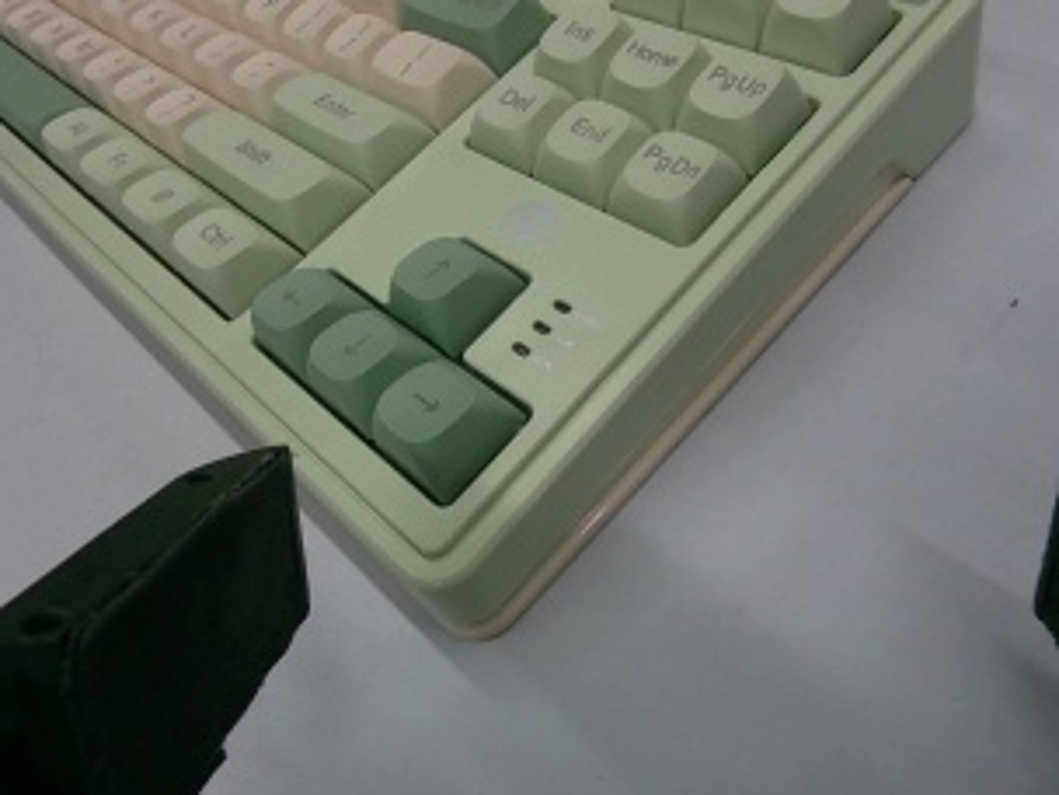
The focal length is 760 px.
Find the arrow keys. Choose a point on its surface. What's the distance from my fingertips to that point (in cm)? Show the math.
Where the fingertips would meet: at (657, 462), depth ≈ 11.2 cm
Arrow keys: at (384, 343), depth ≈ 12.0 cm
Ahead = object depth − fingertip depth = 12.0 − 11.2 = 0.8 cm
Right of the fingertips ≈ -4.3 cm
Down from the fingertips ≈ -1.8 cm
Total distance = √(ahead² + right² + down²) = √(0.8² + (-4.3)² + (-1.8)²) = 4.7 cm
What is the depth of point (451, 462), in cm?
11.0
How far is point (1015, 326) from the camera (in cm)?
13.4
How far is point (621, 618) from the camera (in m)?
0.12
